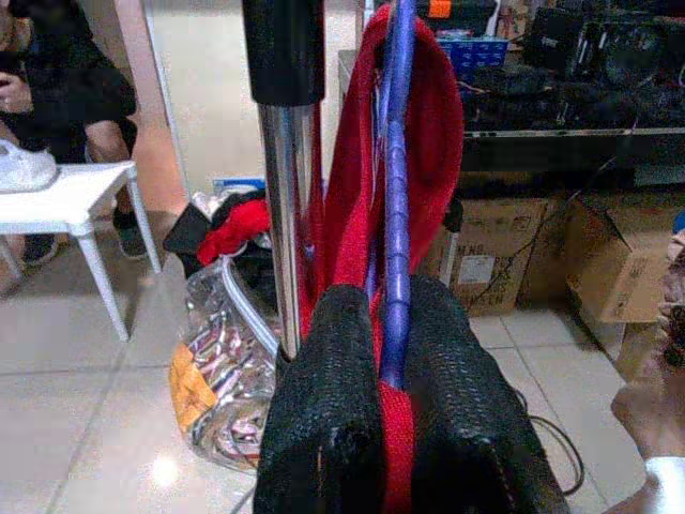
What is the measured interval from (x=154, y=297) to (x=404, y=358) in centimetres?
135.5

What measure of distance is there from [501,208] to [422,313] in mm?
1057

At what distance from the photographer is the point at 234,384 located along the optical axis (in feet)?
2.984

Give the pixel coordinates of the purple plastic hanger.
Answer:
(394, 205)

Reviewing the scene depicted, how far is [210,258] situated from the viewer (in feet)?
3.690

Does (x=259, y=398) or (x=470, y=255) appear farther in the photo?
(x=470, y=255)

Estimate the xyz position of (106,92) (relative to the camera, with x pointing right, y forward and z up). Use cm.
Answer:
(-66.0, 119.6, 44.6)

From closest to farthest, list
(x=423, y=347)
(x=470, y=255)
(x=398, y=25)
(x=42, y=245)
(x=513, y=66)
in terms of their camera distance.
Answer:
(x=423, y=347) < (x=398, y=25) < (x=513, y=66) < (x=470, y=255) < (x=42, y=245)

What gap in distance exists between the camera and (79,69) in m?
1.191

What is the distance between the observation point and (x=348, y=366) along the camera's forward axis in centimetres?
6.1

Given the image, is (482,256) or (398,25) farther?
(482,256)

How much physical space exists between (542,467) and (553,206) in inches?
44.64

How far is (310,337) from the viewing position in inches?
2.70

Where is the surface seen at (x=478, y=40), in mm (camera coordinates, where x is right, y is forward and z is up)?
(296, 948, 468)

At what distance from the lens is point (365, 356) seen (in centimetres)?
6.3

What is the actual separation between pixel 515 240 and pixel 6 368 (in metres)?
1.335

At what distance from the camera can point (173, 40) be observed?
3.845 feet

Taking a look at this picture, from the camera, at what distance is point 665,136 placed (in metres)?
0.682
